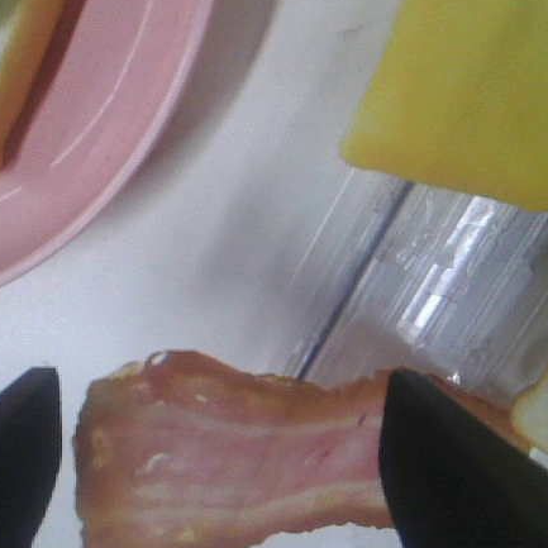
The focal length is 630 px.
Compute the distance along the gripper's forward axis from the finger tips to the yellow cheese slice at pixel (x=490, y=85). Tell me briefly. About 1.9 centimeters.
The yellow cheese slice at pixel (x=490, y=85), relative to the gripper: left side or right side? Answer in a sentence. For the yellow cheese slice at pixel (x=490, y=85), it's right.
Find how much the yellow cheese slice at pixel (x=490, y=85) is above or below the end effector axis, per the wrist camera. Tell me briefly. Roughly 5.9 centimeters up.
